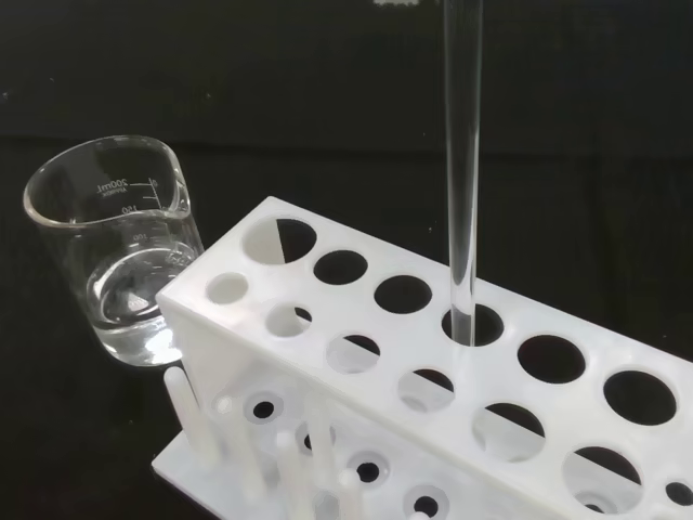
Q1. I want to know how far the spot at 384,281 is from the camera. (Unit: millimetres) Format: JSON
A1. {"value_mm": 253}

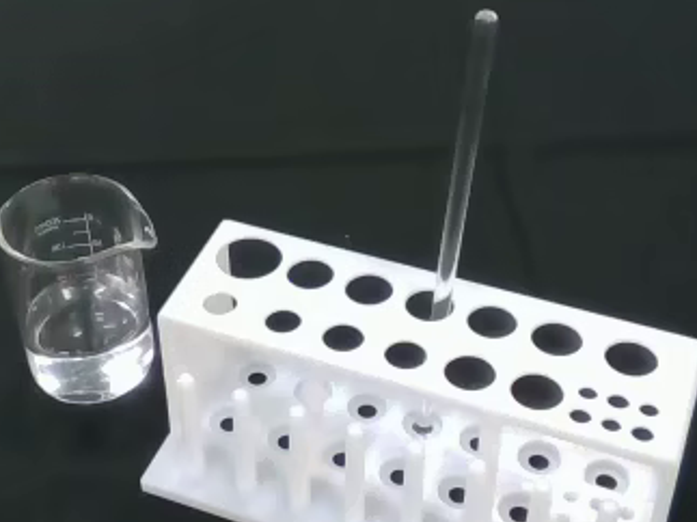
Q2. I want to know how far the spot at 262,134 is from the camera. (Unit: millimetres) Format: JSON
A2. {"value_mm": 827}

